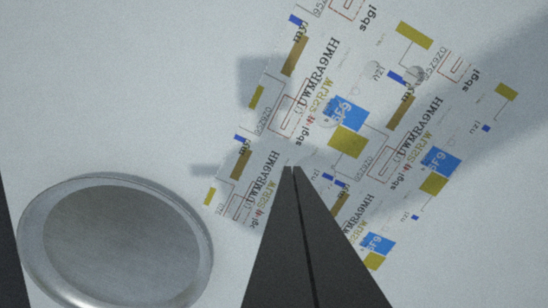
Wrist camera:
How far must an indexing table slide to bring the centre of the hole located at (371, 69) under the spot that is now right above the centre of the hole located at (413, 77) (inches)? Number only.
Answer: 1.3
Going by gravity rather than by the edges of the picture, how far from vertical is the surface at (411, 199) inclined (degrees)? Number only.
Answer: 90
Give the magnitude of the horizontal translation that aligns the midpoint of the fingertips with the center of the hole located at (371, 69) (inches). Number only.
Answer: 3.4
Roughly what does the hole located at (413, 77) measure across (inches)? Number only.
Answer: 0.7
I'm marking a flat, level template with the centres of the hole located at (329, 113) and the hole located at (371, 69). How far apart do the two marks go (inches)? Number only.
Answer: 1.8
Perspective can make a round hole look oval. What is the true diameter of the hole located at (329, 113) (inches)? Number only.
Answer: 1.0
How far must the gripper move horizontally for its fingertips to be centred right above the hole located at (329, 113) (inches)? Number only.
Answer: 1.7
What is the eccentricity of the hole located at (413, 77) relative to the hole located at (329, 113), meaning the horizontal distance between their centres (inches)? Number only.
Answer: 2.7
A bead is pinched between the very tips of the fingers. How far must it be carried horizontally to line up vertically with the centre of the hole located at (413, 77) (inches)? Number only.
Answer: 4.4
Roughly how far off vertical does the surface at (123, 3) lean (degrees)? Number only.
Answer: 90
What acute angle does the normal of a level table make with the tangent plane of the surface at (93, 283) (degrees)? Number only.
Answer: 90
